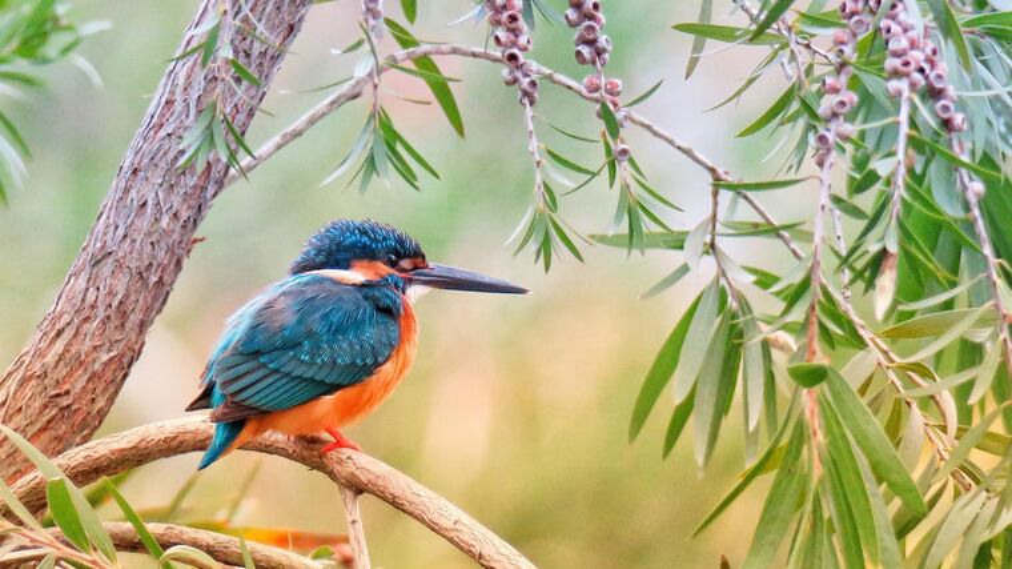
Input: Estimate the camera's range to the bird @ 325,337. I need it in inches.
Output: Approx. 23.9 in
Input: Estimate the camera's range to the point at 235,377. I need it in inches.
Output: Approx. 22.9 in
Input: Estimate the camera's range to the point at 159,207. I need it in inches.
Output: Approx. 22.3 in
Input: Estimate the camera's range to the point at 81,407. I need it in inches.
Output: Approx. 22.8 in
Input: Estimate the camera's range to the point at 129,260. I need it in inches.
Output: Approx. 22.3 in
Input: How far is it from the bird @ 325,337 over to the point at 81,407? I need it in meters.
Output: Approx. 0.085 m
